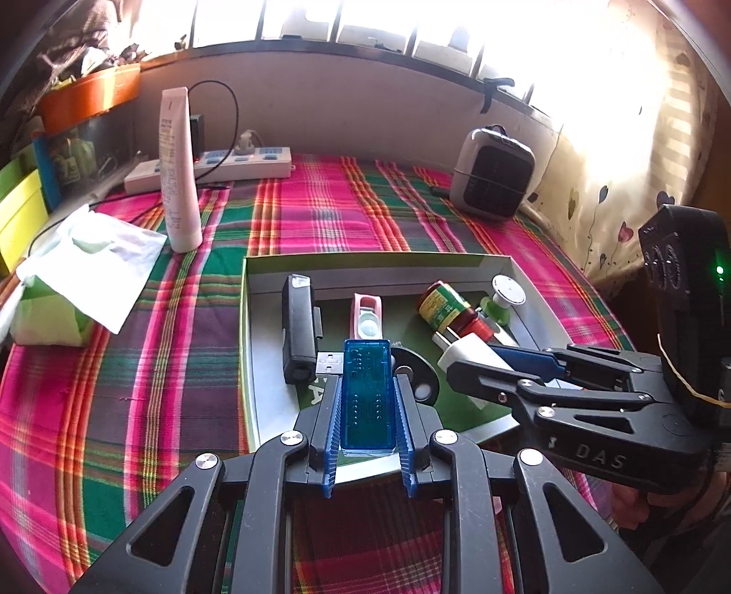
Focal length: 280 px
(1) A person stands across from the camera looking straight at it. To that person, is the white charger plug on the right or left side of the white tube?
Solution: Left
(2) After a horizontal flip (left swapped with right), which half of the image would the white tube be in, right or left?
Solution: Right
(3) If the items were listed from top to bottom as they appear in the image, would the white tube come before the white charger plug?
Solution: Yes
